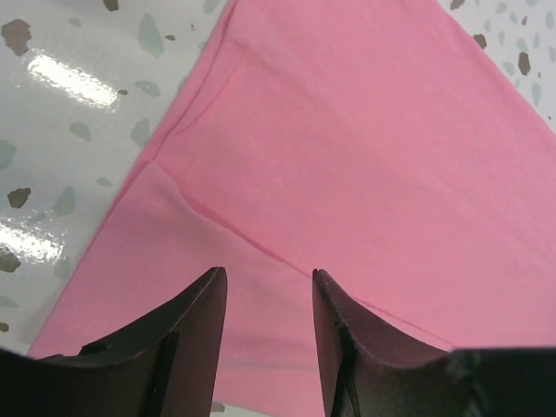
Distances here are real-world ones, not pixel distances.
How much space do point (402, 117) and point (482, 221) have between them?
0.138m

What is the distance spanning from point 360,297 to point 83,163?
220 mm

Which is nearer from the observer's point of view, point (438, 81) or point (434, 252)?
point (438, 81)

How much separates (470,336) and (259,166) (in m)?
0.281

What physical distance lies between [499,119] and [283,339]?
273 mm

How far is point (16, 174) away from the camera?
0.627 ft

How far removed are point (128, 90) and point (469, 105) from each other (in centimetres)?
26.9

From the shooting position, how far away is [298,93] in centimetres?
24.4

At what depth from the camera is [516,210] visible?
349 millimetres

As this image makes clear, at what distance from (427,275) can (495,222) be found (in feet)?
0.307

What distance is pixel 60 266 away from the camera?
205 mm

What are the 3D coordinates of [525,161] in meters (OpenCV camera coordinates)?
(0.243, -0.046, 0.342)

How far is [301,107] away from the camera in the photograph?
246 millimetres

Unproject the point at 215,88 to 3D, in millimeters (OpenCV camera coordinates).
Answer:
(-38, -73, 223)

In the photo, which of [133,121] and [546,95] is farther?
[546,95]

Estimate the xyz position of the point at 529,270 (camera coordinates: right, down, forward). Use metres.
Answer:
(0.270, 0.066, 0.371)

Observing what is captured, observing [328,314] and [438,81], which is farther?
[438,81]

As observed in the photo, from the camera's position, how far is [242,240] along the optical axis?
244 millimetres

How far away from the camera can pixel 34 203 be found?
7.72 inches

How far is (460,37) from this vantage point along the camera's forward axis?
0.950 ft

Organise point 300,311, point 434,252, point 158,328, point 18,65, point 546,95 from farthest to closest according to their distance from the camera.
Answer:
1. point 546,95
2. point 434,252
3. point 300,311
4. point 18,65
5. point 158,328

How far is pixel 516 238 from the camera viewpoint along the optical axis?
355 millimetres

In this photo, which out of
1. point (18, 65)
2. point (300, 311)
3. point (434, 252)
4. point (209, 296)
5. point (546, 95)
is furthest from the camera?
point (546, 95)
